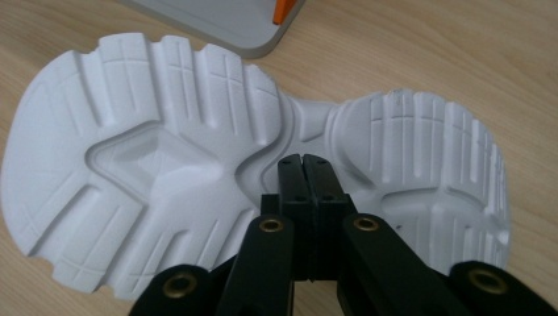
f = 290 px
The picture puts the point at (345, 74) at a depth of 21.9 centimeters.
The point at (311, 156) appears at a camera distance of 11.5 centimeters.
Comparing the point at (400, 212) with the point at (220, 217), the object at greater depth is the point at (400, 212).
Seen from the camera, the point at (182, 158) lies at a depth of 9.5 centimeters.
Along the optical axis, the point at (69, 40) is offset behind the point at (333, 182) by 15.9 centimeters.
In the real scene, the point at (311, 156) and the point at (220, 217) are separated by 4.3 centimeters, point to point.
